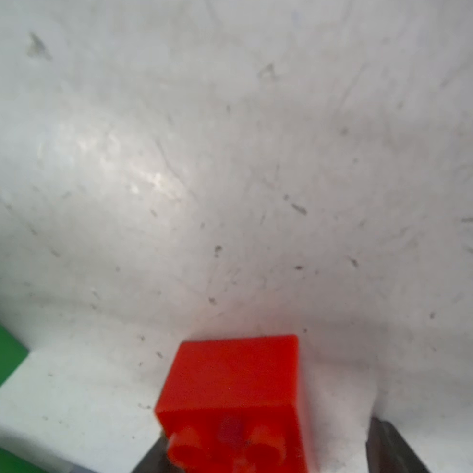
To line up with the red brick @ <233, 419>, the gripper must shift left.
